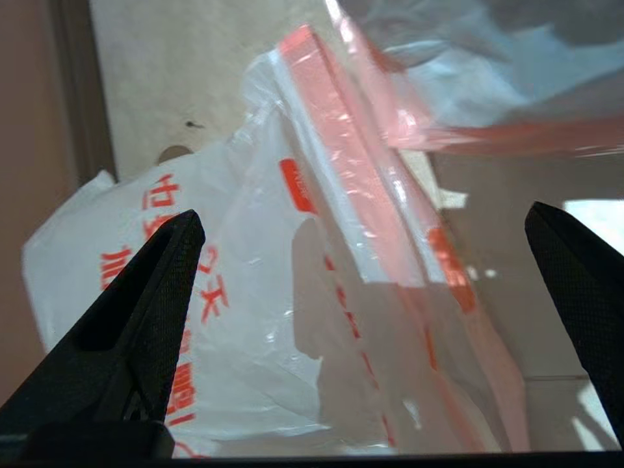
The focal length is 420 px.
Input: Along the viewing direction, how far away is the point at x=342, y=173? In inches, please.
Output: Approximately 10.0 in.
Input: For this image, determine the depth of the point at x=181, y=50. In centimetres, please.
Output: Approximately 37.0 cm.
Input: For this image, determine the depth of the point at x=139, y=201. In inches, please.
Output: Approximately 9.8 in.
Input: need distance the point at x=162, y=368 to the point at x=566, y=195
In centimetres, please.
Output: Approximately 23.6 cm.
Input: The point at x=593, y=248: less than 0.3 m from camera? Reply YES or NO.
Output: YES.
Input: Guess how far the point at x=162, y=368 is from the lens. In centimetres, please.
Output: Approximately 10.3 cm.
